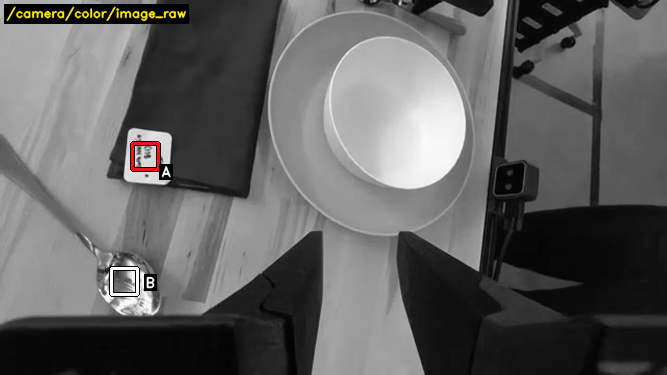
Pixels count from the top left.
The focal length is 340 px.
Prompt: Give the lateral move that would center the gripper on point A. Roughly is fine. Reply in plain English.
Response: Compared with the fingertips, point A sits off to the side by 180mm left.

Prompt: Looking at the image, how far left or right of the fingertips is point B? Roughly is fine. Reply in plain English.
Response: The arm's lateral step to align the jaws with point B is 187mm left.

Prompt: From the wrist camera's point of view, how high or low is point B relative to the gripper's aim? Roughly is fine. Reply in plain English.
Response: In the wrist camera image, the vertical offset of point B from the gripper's pointing line is 111mm down.

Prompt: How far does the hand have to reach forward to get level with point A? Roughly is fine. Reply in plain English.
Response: Only counting the approach direction, point A is forward of the fingertip plane by 192mm.

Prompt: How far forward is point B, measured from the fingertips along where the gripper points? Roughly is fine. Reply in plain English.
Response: To be level with point B, the gripper must still advance 139mm.

